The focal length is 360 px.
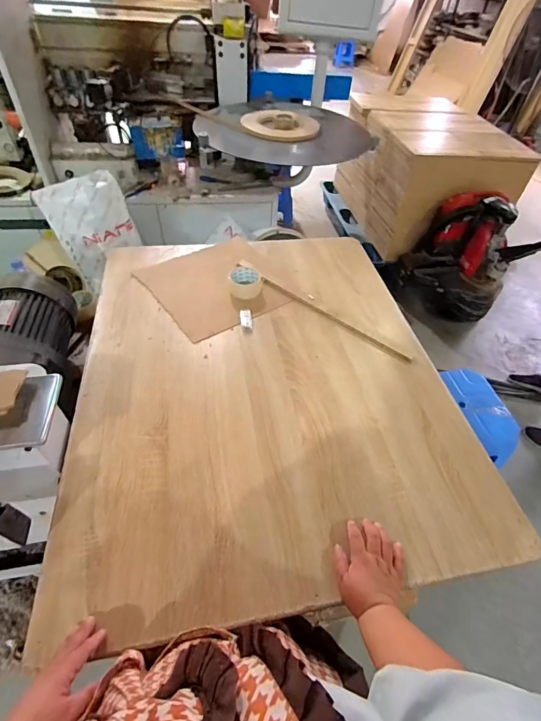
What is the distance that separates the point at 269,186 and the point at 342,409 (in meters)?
1.472

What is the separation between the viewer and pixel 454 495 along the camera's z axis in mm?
636

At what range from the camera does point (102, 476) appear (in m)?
0.637

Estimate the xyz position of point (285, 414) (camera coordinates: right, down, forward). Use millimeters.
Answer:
(31, 112, 735)

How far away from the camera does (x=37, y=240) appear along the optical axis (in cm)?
182.4

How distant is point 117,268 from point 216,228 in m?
0.995

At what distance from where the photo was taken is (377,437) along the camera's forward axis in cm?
70.3

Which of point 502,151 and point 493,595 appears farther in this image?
point 502,151

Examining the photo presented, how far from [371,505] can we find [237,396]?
0.337 metres

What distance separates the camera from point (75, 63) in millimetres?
1754

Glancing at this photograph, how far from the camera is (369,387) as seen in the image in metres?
0.788

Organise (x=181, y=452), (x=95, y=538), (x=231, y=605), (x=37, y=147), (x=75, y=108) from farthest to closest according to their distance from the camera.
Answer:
1. (x=75, y=108)
2. (x=37, y=147)
3. (x=181, y=452)
4. (x=95, y=538)
5. (x=231, y=605)

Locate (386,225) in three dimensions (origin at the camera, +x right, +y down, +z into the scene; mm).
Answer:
(696, -804, 2110)

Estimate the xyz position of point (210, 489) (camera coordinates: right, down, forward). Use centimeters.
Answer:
(-10.5, 22.9, 63.1)

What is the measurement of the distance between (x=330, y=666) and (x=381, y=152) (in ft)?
7.840

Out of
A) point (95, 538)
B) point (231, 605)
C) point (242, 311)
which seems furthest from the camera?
point (242, 311)

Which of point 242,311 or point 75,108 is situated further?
point 75,108

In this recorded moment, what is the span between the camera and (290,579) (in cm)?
54.0

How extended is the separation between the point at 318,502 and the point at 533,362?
6.185 feet

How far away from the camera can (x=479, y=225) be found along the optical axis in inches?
71.22

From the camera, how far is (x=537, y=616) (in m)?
1.226

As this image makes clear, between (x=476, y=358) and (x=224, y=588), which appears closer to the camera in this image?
(x=224, y=588)

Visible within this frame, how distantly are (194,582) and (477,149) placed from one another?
8.406ft
